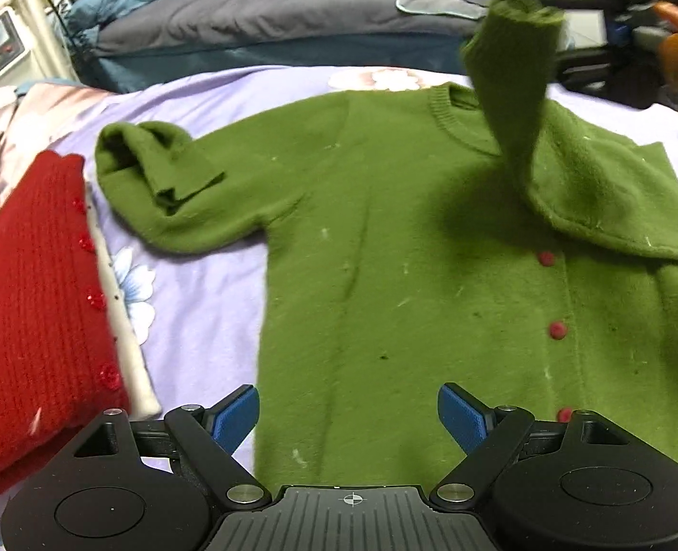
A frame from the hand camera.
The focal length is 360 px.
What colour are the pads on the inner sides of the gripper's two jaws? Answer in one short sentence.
The pads are blue.
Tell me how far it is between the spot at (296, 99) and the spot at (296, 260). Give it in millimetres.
246
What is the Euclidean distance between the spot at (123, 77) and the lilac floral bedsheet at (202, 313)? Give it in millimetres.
1145
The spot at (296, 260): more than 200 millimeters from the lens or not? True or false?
true
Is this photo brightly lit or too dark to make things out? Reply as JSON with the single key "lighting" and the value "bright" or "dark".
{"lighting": "bright"}
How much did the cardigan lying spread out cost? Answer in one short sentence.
The photo can't tell us what the cardigan cost.
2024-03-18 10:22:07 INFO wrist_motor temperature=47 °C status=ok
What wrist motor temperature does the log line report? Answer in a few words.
47 °C
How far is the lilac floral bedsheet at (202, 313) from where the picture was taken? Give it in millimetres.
260
